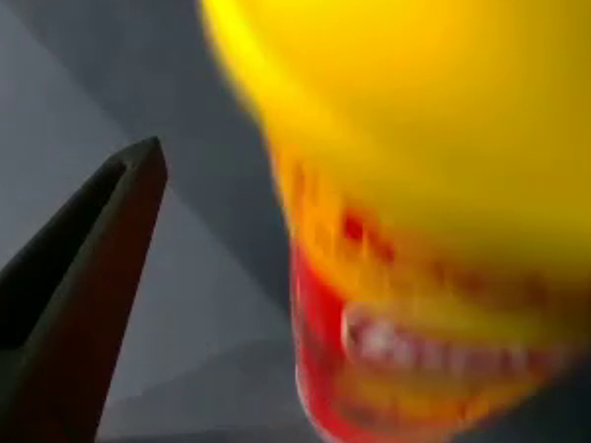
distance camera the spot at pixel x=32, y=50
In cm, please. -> roughly 31.6 centimeters
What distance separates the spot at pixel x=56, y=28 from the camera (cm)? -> roughly 32.3 centimeters
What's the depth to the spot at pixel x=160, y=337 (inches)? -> roughly 9.9 inches
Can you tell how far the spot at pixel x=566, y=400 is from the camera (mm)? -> roughly 233 millimeters
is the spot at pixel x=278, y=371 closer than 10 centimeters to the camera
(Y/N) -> N
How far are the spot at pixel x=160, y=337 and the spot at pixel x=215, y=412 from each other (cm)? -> roughly 3.5 centimeters
